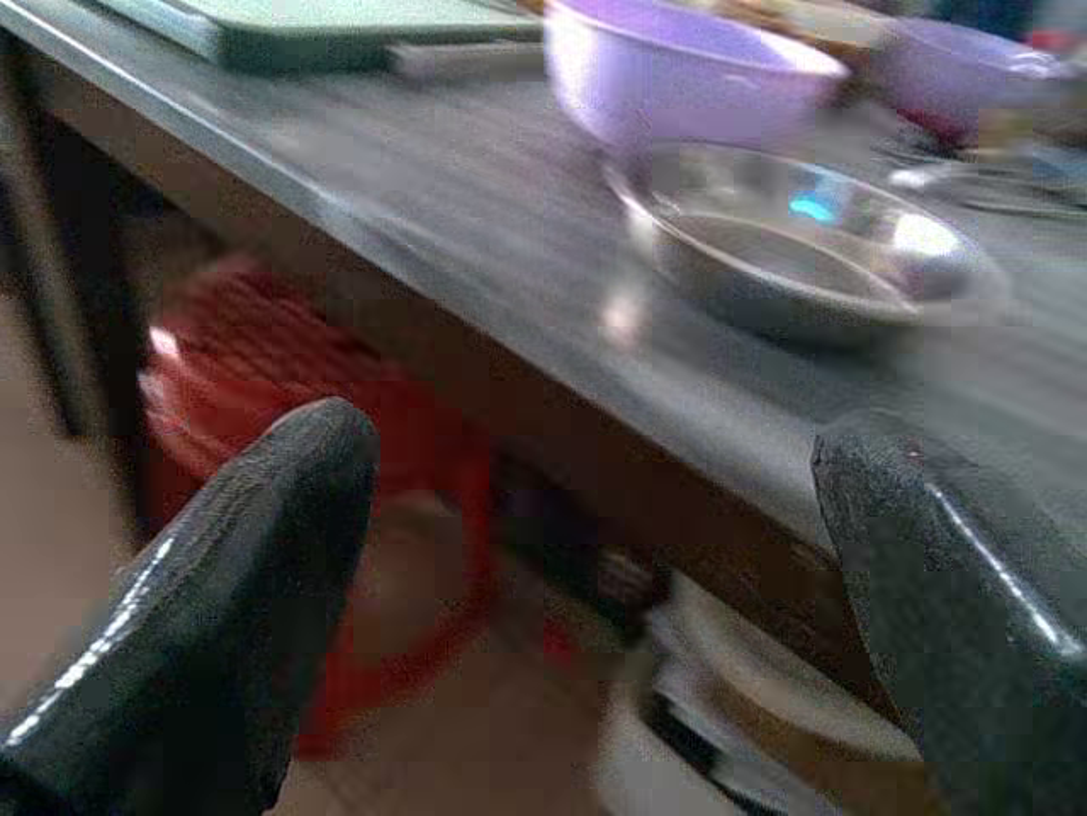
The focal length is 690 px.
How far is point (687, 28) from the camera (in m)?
0.37
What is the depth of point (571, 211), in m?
0.28
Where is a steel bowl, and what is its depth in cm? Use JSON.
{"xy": [802, 254], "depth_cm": 26.8}
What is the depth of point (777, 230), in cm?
27.4
